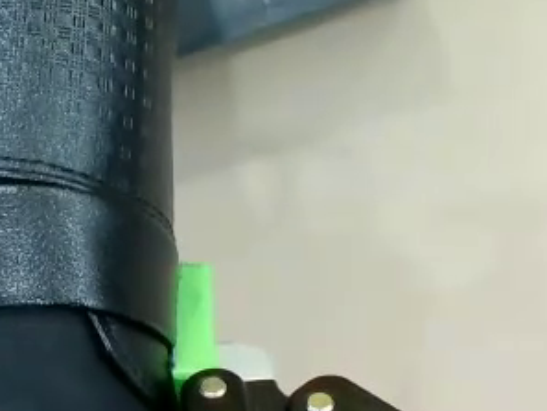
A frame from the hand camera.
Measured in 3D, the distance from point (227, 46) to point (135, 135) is 315 mm.
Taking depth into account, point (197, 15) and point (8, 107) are 266 mm apart.
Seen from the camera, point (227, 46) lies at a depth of 426 mm.
